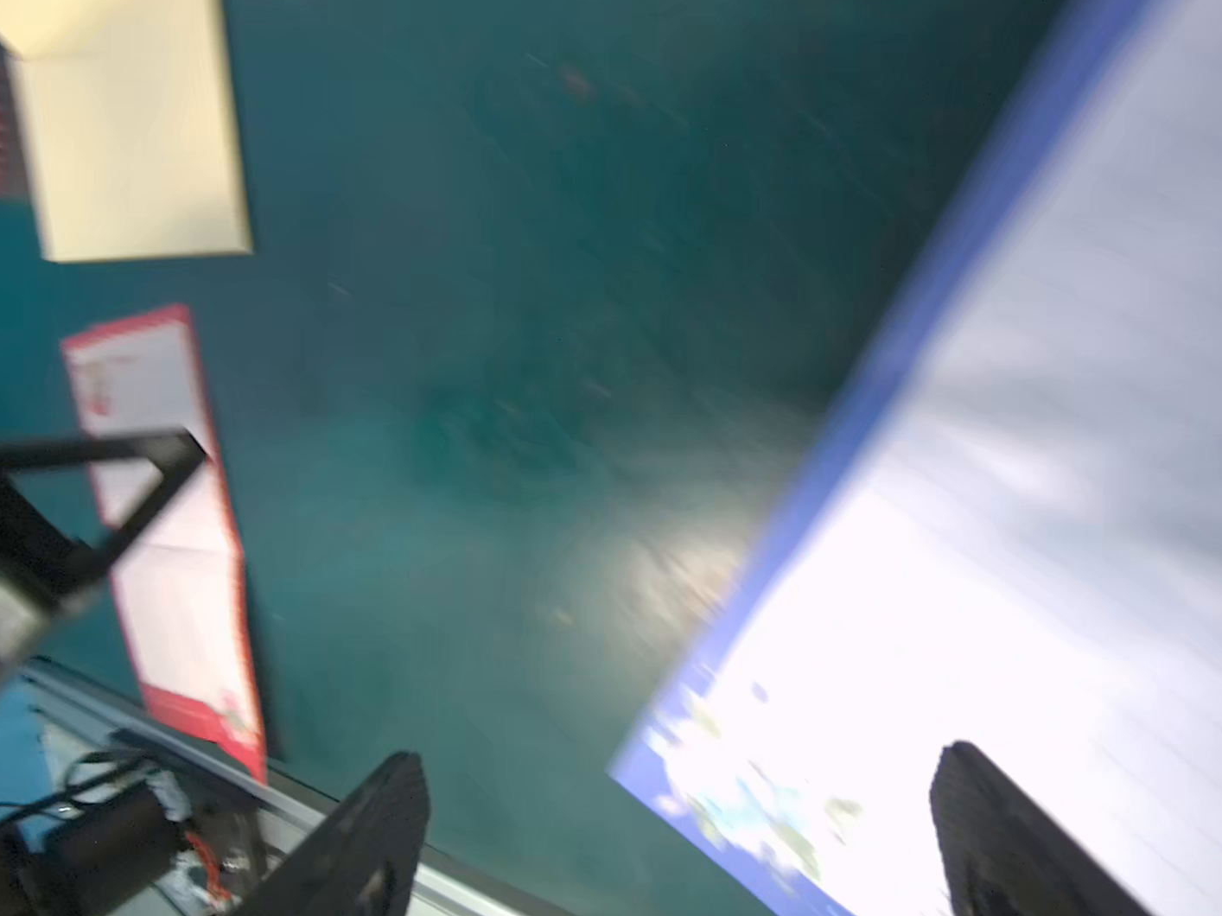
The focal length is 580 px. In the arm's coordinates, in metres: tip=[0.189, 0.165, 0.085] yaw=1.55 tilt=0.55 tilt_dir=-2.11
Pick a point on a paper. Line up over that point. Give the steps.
Paper: pixel (132, 360)
Spot straight below the gripper: (795, 601)
Error right in the picture ≈ -0.369 m
Error up in the picture ≈ 0.053 m
Picture right, in the arm's axes = (cos(yaw), sin(yaw)) = (cos(1.55), sin(1.55)) = (0.021, 1.000)
Picture up, in the arm's axes = (-sin(yaw), cos(yaw)) = (-1.000, 0.021)
Move = error right · picture right + error up · picture up = -0.369 · (0.021, 1.000) + 0.053 · (-1.000, 0.021) = (-0.061, -0.368) m
Target = tip + move = (0.189, 0.165) + (-0.061, -0.368) = (0.128, -0.203) m
Length of the move = √((-0.061)² + (-0.368)²) = 0.373 m
Lined up to begin with (within 0.02 m)? 0.373 ≥ 0.02, so no
